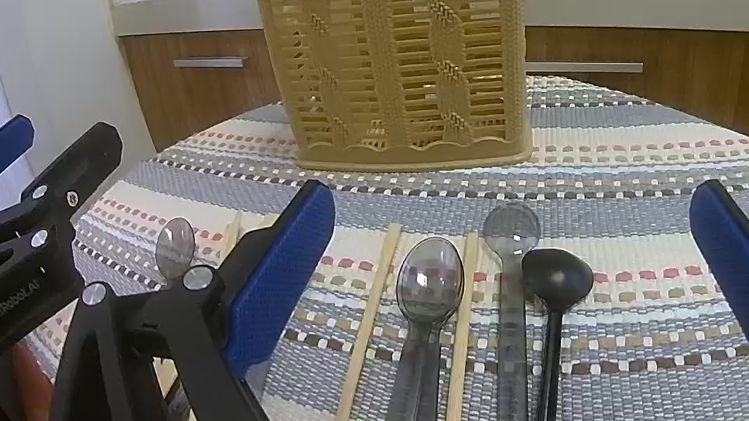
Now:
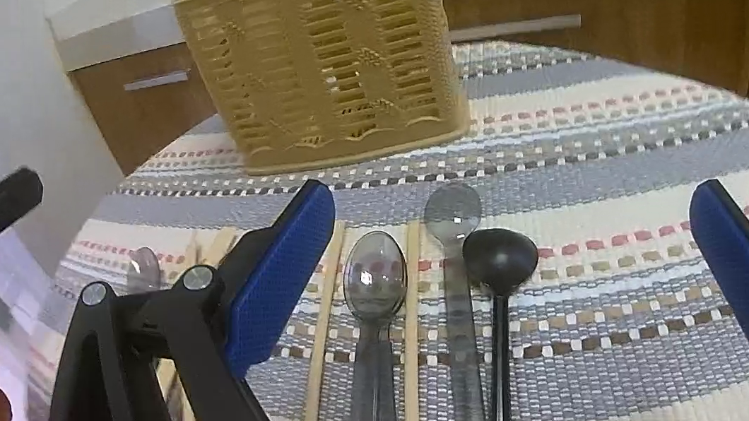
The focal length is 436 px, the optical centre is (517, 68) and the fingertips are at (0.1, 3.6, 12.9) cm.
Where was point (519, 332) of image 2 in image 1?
[569, 349]
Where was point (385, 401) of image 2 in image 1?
[426, 403]
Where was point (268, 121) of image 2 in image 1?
[333, 117]
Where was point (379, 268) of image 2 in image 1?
[435, 273]
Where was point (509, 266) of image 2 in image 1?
[565, 286]
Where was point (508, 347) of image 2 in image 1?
[558, 362]
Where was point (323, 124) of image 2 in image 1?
[389, 129]
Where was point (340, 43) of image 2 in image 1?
[422, 52]
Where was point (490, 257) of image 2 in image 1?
[547, 275]
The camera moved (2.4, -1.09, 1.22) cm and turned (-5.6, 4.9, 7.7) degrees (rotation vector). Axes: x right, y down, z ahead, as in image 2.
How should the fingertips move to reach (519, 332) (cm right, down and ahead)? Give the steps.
In image 1: (569, 349)
Lens distortion: too large to triangulate
Depth by eye: about 17.2 cm
Right of the camera: about 0.1 cm
Down from the camera: about 12.1 cm
Offset = (right, down, depth) - fingertips = (0.1, 12.1, 17.2) - (0.1, 3.6, 12.9) = (0.0, 8.5, 4.3) cm
If I closed now, would that point be between the fingertips? no
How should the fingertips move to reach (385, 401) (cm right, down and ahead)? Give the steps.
In image 1: (426, 403)
Lens distortion: too large to triangulate
Depth by eye: about 14.3 cm
Right of the camera: about -5.8 cm
Down from the camera: about 14.7 cm
Offset = (right, down, depth) - fingertips = (-5.8, 14.7, 14.3) - (0.1, 3.6, 12.9) = (-5.9, 11.1, 1.4) cm
If I closed now, would that point be between the fingertips? no
